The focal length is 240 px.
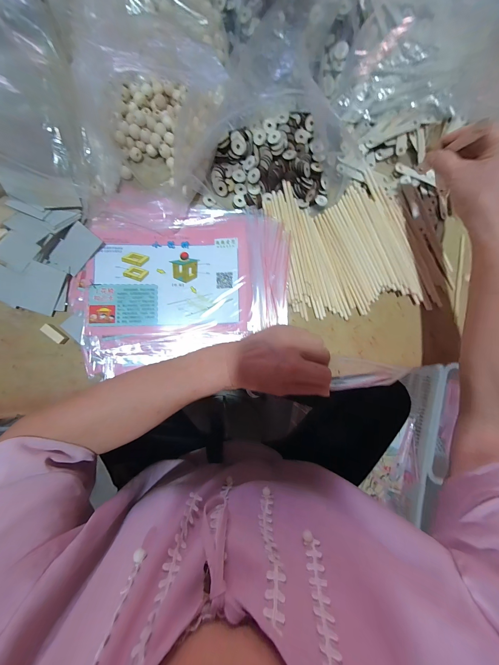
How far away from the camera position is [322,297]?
1.165 feet

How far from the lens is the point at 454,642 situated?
0.476ft

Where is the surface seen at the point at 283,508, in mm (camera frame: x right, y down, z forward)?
(38, 198, 267)

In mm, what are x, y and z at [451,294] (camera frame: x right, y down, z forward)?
(329, -62, 387)

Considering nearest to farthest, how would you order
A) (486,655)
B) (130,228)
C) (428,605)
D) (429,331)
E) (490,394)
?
(486,655) < (428,605) < (490,394) < (130,228) < (429,331)

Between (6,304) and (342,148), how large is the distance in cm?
51.2

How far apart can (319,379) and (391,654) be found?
192 millimetres

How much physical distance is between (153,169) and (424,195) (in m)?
0.432

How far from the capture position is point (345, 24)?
0.327 meters

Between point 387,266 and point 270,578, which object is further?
point 387,266

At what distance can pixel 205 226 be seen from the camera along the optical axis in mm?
337

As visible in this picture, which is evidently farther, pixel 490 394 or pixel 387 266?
pixel 387 266

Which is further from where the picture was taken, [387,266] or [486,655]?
[387,266]

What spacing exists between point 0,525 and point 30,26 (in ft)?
1.598

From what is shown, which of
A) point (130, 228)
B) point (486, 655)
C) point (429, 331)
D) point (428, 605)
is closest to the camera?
point (486, 655)

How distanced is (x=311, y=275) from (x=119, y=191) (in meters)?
0.294

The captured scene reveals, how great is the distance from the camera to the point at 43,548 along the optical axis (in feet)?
0.613

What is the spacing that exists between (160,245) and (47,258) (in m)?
0.143

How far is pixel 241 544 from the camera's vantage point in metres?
0.207

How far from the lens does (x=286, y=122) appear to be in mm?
354

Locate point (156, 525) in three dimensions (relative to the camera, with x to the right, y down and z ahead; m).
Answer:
(-0.096, 0.200, 0.245)

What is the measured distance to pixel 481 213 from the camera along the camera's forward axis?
9.93 inches

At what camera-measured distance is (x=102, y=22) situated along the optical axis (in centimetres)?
27.5
